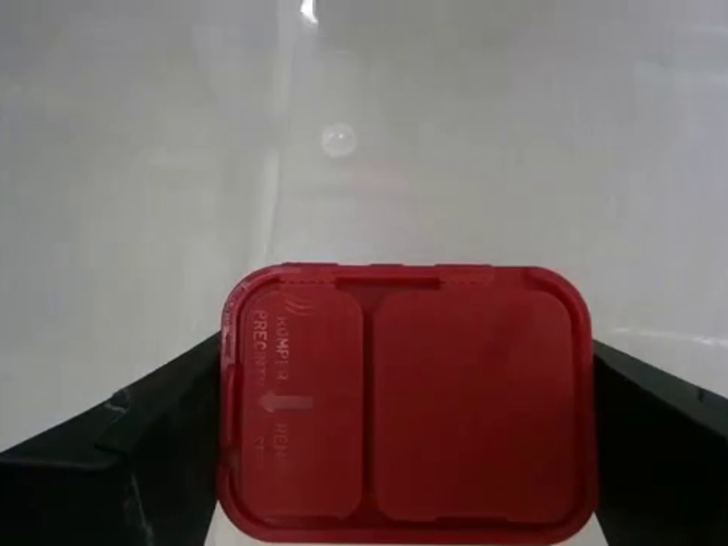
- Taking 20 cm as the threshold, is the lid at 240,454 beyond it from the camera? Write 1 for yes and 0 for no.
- 0
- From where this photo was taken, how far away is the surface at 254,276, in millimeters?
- 86 mm.
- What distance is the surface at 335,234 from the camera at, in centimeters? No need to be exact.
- 24 cm.
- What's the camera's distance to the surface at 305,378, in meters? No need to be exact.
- 0.08 m.
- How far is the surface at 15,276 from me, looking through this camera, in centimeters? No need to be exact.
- 24 cm.
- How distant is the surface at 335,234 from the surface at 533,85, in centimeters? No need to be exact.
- 13 cm.
